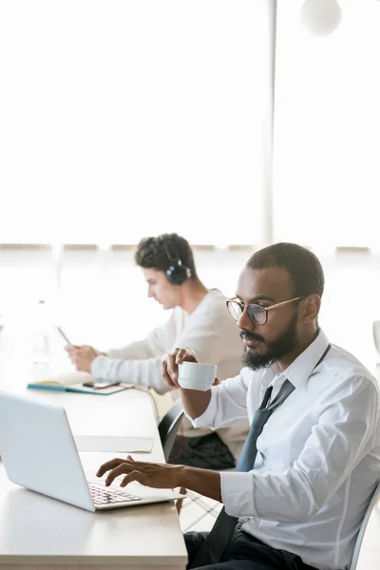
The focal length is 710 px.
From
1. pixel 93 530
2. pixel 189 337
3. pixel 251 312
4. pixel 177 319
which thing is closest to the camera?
pixel 93 530

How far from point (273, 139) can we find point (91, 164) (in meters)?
1.11

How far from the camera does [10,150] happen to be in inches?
159

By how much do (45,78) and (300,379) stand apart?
3.01m

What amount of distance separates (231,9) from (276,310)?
9.96 feet

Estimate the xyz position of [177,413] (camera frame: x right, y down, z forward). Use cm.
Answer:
(-4, 43, 234)

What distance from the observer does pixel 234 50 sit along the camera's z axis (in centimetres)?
419

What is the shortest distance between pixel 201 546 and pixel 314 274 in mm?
674

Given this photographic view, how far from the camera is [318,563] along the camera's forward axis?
1454 millimetres

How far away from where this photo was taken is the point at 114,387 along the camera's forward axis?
2.89 meters

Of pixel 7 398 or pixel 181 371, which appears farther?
pixel 181 371

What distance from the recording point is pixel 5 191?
403 centimetres

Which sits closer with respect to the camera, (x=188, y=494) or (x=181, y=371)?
(x=181, y=371)

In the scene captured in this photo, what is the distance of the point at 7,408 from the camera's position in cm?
144

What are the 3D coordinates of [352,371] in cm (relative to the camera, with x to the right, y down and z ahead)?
(34, 18, 147)

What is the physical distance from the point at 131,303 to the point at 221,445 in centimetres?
164

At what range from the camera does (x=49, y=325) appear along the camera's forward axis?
412 centimetres

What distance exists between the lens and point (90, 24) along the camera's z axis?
4.03m

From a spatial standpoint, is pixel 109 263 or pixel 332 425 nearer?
pixel 332 425

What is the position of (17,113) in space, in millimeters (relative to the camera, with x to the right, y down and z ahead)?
(-980, -974, 4023)

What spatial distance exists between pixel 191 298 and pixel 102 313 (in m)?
1.21

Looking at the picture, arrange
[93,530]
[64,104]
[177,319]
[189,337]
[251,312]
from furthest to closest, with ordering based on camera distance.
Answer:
[64,104] → [177,319] → [189,337] → [251,312] → [93,530]

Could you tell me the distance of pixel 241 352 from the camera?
2.90 metres
